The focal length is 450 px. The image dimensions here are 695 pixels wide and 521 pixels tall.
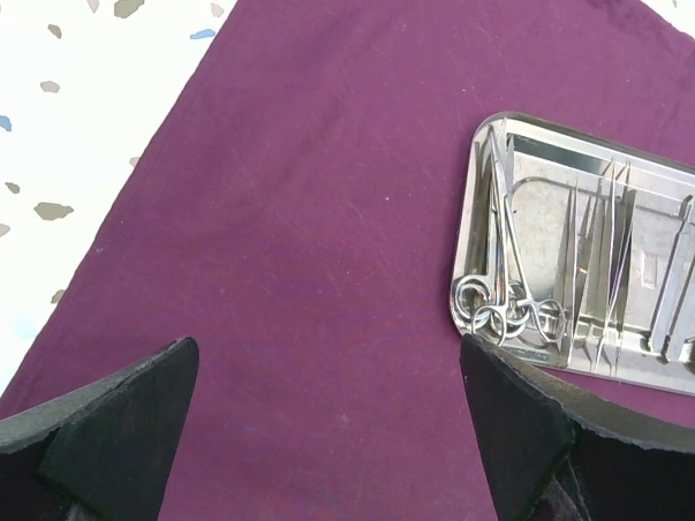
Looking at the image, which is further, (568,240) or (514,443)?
(568,240)

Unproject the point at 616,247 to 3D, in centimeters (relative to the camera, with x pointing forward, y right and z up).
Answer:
(31.3, 19.1, 0.9)

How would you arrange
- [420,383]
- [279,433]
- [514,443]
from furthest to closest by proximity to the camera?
1. [420,383]
2. [279,433]
3. [514,443]

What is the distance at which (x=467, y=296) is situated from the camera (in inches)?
11.04

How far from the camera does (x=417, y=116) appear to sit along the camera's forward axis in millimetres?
301

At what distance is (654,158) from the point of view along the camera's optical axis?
0.334 metres

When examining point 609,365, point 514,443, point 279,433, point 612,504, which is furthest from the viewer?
point 609,365

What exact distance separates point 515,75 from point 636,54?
113mm

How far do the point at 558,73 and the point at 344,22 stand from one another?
0.163m

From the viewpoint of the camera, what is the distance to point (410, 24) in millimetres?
313

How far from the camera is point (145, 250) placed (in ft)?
0.831

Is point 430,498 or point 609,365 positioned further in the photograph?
point 609,365

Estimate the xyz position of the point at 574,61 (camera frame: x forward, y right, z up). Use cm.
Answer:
(33.6, 17.1, 15.0)

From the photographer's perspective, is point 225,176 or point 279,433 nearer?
point 279,433

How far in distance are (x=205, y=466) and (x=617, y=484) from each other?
0.736ft

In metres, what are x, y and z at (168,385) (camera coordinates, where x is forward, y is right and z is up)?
(0.123, -0.049, -0.034)

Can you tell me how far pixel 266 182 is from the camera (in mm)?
274

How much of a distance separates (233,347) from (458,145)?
0.639 ft

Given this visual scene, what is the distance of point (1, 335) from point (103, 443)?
19.4cm

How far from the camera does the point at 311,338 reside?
0.262 metres

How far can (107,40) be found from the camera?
271 millimetres

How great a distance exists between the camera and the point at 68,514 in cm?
7.9

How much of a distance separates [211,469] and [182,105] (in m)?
0.210
